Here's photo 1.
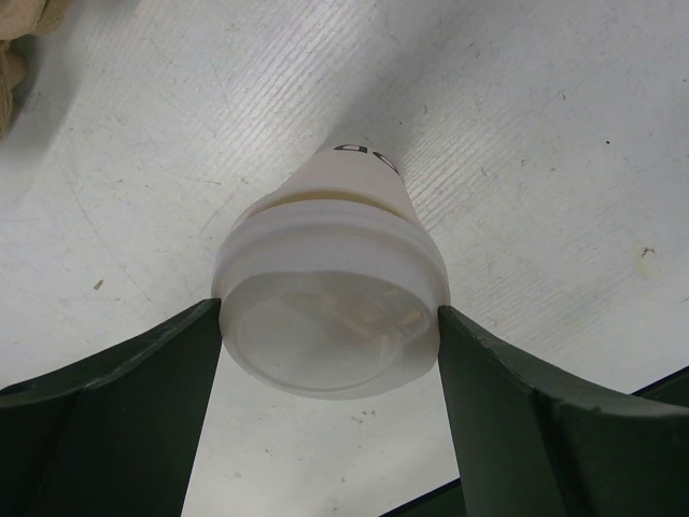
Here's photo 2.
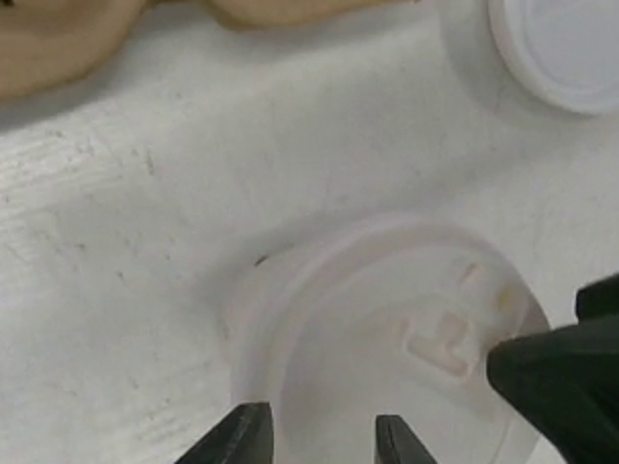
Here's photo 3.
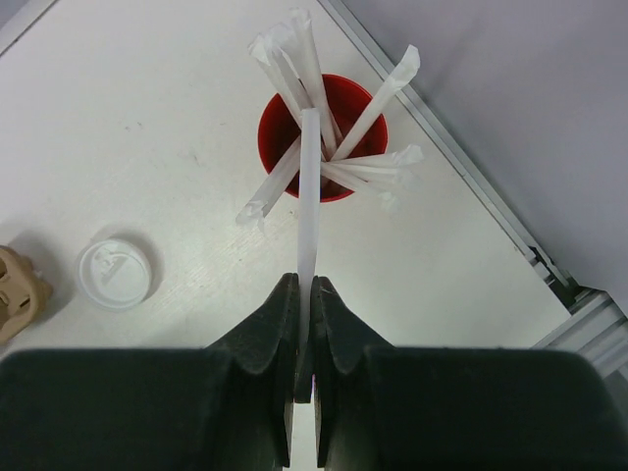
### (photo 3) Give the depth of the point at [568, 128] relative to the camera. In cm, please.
Approximately 30.6 cm.

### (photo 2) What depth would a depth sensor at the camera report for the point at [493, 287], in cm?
Approximately 20.3 cm.

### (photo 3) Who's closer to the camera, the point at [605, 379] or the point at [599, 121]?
The point at [599, 121].

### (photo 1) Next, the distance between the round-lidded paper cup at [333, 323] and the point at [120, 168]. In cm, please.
Approximately 20.1 cm.

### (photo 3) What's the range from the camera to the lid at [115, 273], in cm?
Approximately 48.1 cm.

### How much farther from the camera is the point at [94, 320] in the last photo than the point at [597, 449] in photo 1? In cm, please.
44.7 cm.

